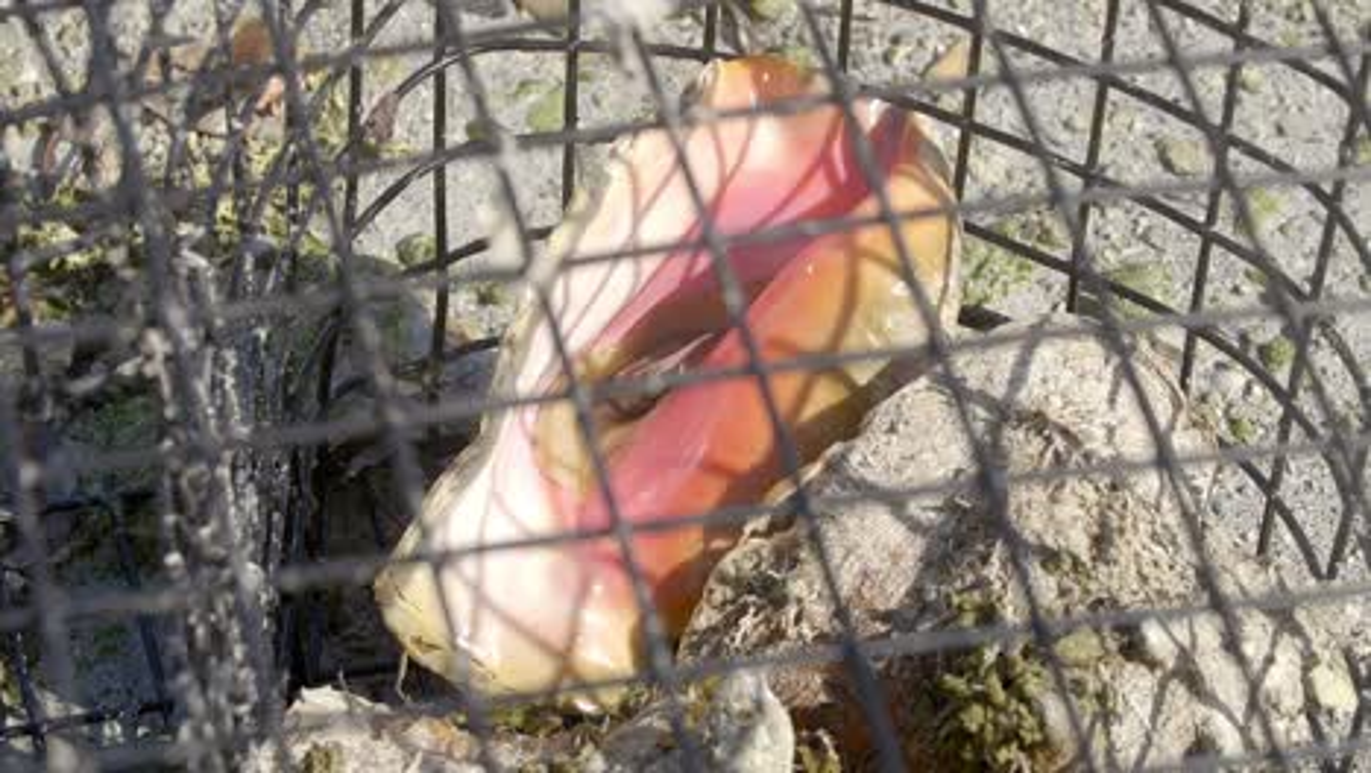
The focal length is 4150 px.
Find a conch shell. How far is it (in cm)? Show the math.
Pixel: (692, 420)
Edges: (446, 671), (880, 103)
Span in pixels = √((880 − 446)² + (671 − 103)²) = 715 px
Real span ≈ 18.5 cm
Depth = focal length × real span ÷ span in pixels = 4150 × 18.5 ÷ 715 = 107.4 cm
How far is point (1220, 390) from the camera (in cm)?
124.3
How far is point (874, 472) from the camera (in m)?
1.022
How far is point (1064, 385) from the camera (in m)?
1.039
